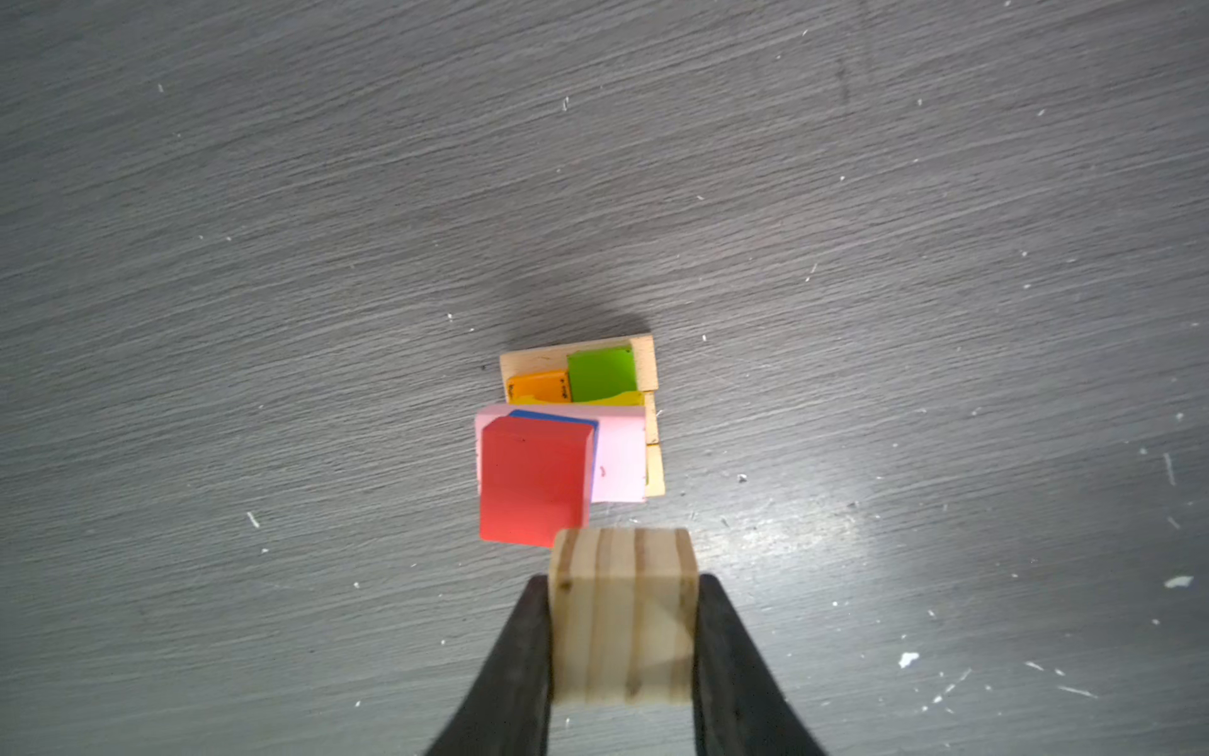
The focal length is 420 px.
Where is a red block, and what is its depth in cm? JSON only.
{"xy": [535, 494], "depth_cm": 11.7}
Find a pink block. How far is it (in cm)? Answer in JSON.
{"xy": [619, 476], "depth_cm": 14.4}
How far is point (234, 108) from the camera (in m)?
0.209
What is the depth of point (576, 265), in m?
0.209
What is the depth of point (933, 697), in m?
0.226
